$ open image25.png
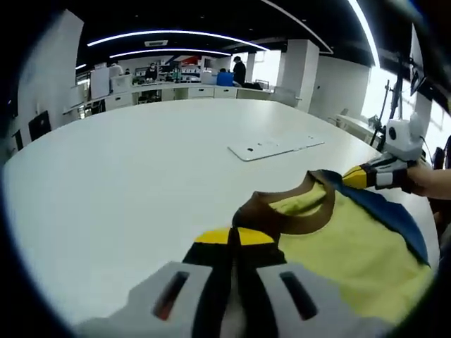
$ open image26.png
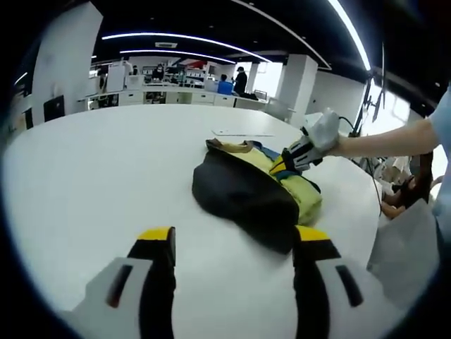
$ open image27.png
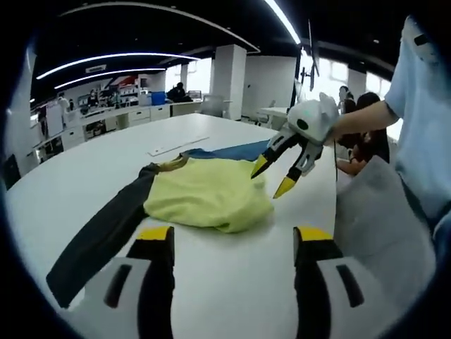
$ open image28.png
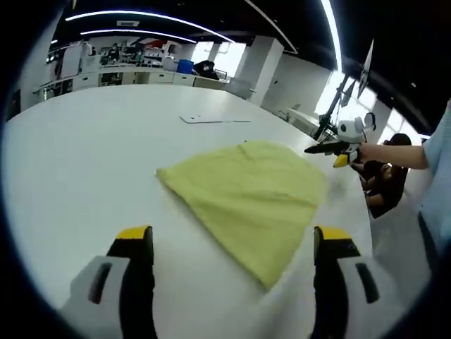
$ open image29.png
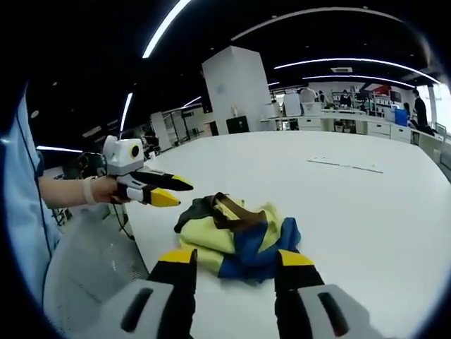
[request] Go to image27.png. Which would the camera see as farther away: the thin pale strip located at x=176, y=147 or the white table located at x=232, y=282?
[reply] thin pale strip
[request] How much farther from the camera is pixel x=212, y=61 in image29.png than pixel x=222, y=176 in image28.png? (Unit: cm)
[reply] 227.8
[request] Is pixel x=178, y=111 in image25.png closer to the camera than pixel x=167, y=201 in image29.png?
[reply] No
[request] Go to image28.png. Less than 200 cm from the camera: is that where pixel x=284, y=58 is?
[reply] No
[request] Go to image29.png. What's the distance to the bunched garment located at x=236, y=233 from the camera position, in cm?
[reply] 20.2
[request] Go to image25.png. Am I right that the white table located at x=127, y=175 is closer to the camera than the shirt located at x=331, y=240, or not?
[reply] No
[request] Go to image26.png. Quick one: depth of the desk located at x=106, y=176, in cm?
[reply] 21.8
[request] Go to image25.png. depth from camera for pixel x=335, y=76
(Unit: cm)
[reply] 327.4
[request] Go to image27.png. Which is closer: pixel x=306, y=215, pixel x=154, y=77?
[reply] pixel x=306, y=215
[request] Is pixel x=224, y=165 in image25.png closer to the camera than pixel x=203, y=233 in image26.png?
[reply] No
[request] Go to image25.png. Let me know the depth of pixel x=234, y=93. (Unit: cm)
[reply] 216.2
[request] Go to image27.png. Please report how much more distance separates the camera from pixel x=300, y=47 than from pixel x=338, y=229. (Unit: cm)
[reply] 55.3
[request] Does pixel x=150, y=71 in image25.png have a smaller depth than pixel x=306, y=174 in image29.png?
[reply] No
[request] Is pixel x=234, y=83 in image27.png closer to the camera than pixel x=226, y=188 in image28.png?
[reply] No
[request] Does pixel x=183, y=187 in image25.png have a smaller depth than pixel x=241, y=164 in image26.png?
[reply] Yes
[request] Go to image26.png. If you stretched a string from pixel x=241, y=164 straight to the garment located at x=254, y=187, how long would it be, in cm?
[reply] 6.0
